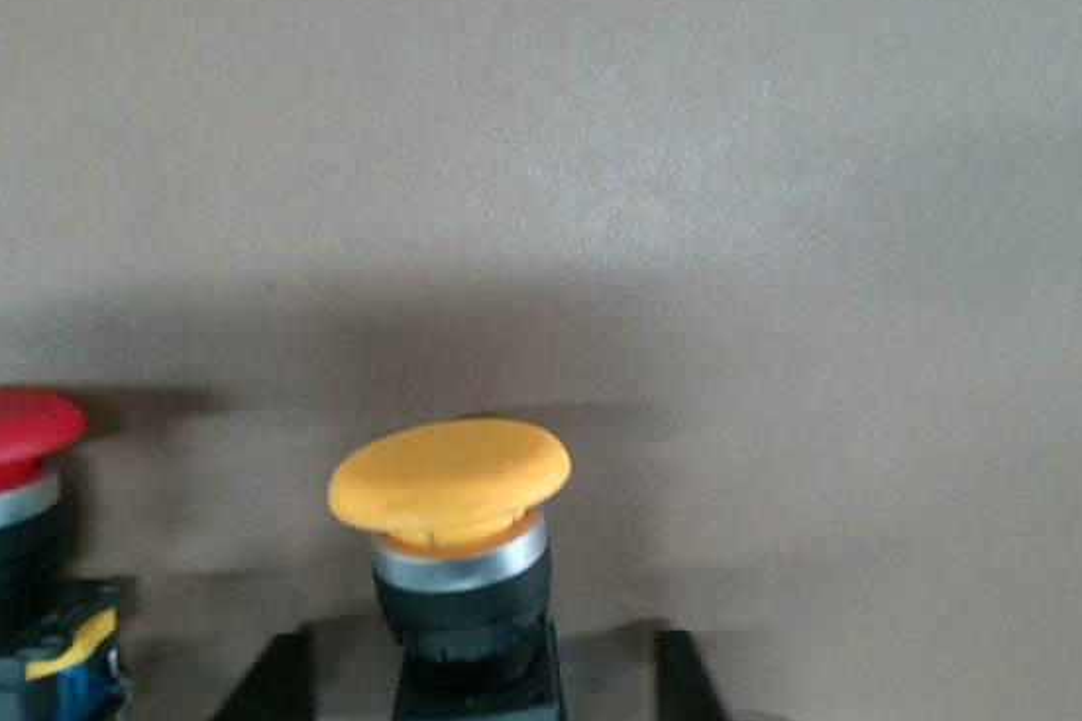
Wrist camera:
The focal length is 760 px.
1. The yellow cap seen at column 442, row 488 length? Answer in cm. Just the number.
3.9
